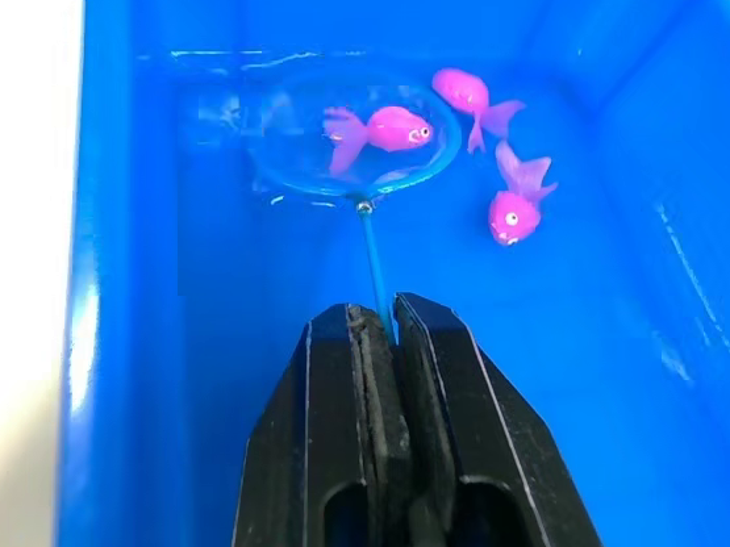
Along the viewing direction, how far away is point (x=625, y=57)? Reply in plain English.
Answer: The distance between the lens and point (x=625, y=57) is 7.5 inches.
Along the viewing direction, how far away is point (x=343, y=359)? Reply in plain English.
Answer: The distance between the lens and point (x=343, y=359) is 2.7 inches.
Along the viewing direction, how far away is point (x=112, y=3)? Reply in plain English.
Answer: The distance between the lens and point (x=112, y=3) is 4.3 inches.
Along the viewing direction, how far away is point (x=664, y=280)? Reply in plain English.
Answer: The distance between the lens and point (x=664, y=280) is 7.2 inches.
Along the viewing direction, how far away is point (x=290, y=284)? Reply in plain English.
Answer: The distance between the lens and point (x=290, y=284) is 6.1 inches.
Along the viewing direction, how far away is point (x=386, y=101)? Reply in plain English.
Answer: The distance between the lens and point (x=386, y=101) is 7.1 inches.
Point (x=500, y=145): more than 5.7 inches from the lens or not? (Y/N)
Answer: Y
